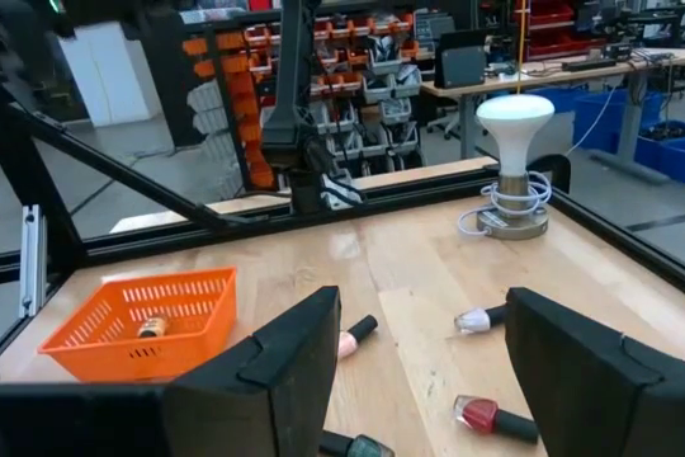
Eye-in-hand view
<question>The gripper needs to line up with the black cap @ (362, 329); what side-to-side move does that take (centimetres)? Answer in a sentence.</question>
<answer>The lateral move that lines the hand up with the black cap @ (362, 329) is 2.9 centimetres left.</answer>
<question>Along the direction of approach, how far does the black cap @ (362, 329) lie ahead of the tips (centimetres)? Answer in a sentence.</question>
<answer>The approach-axis offset between the TCP and the black cap @ (362, 329) is 24.4 centimetres.</answer>
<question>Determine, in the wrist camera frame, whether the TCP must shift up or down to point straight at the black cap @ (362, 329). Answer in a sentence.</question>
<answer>To point straight at the black cap @ (362, 329), the robot's hand shifts in its camera picture down.</answer>
